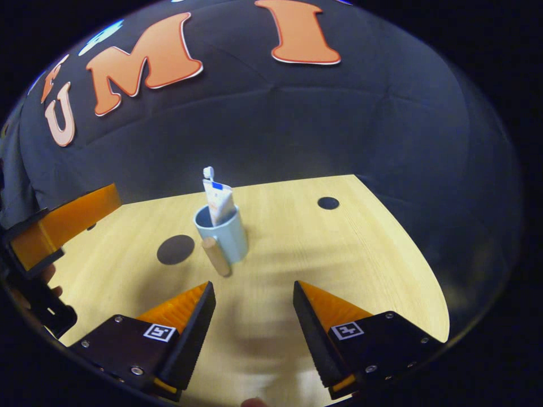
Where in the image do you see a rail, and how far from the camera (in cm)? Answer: no rail visible
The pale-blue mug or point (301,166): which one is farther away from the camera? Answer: point (301,166)
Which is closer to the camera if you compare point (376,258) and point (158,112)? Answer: point (376,258)
